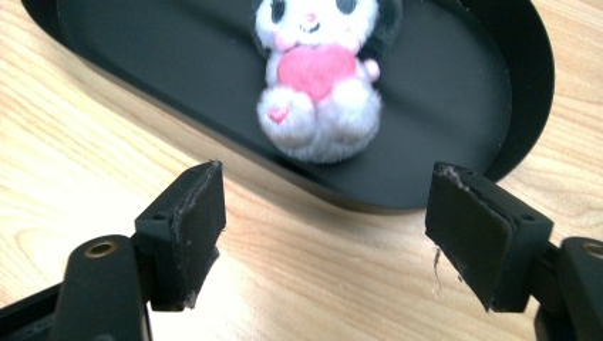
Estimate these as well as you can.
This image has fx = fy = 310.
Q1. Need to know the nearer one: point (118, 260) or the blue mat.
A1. Not in the image

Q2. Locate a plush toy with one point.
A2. (317, 93)

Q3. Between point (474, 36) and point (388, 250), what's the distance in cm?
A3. 13.8 cm

